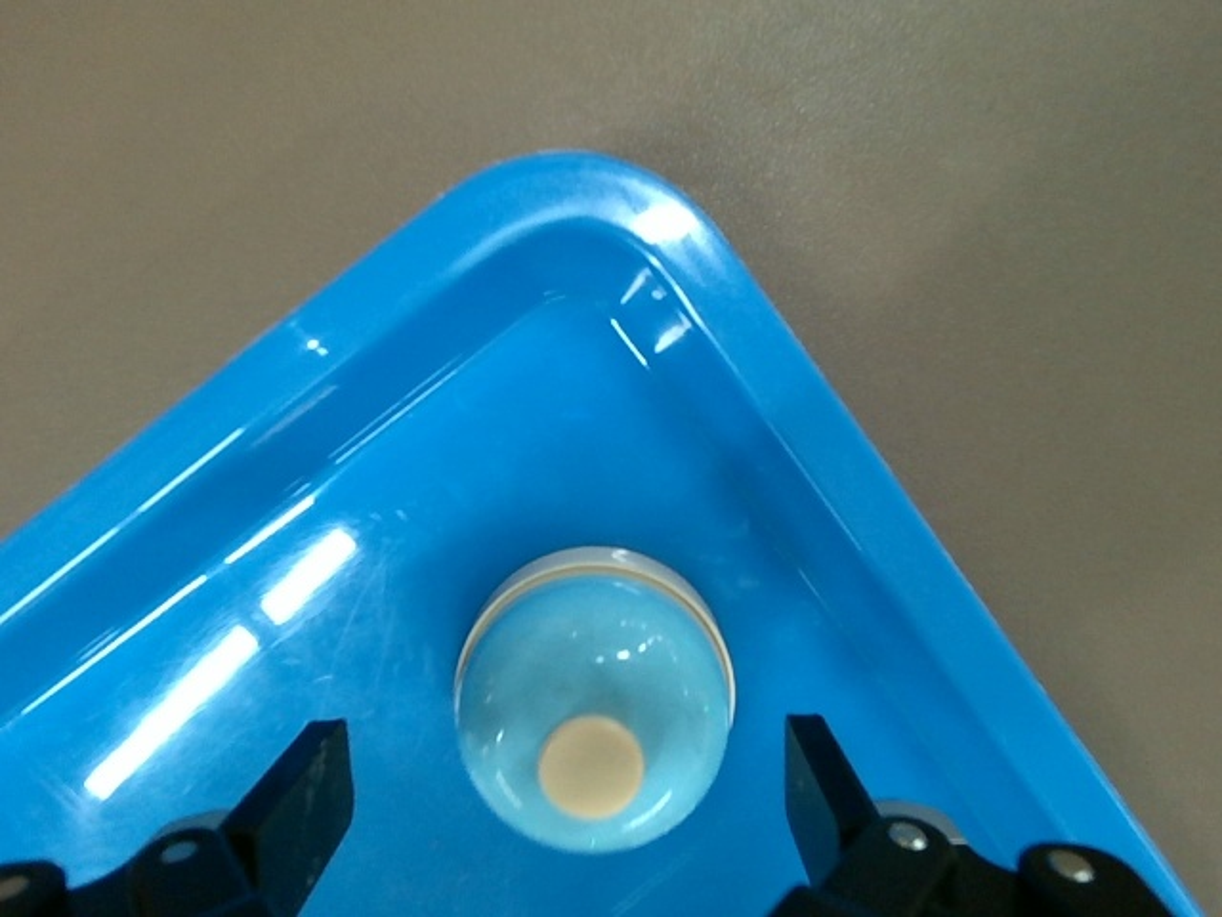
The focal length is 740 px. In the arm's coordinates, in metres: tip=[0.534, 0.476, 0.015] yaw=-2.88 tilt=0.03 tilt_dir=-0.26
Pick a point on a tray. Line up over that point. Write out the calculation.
Tray: at (554, 367)
Spot straight below the gripper: (566, 730)
Error right in the picture: about -0.002 m
Error up in the picture: about 0.080 m
Picture right, in the arm's axes = (cos(yaw), sin(yaw)) = (cos(-2.88), sin(-2.88)) = (-0.966, -0.259)
Picture up, in the arm's axes = (-sin(yaw), cos(yaw)) = (0.259, -0.966)
Move = error right * picture right + error up * picture up = -0.002 * (-0.966, -0.259) + 0.080 * (0.259, -0.966) = (0.023, -0.077) m
Target = tip + move = (0.534, 0.476) + (0.023, -0.077) = (0.557, 0.399) m
Length of the move = sqrt(0.023^2 + (-0.077)^2) = 0.080 m
Lined up before moving (within 0.02 m)? 0.080 >= 0.02, so no
